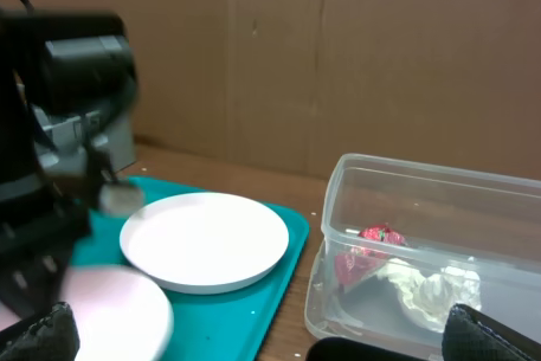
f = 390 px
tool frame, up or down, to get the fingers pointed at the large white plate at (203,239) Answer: Down
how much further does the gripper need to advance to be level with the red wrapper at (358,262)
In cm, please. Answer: 17.8cm
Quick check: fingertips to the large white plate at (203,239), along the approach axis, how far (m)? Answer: 0.304m
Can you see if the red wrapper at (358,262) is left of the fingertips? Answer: No
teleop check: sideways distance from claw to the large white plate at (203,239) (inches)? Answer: 2.6in to the left
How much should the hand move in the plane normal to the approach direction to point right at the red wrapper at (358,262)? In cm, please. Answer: 7.7cm to the right, 11.1cm down
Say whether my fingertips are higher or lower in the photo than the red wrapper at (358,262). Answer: Lower
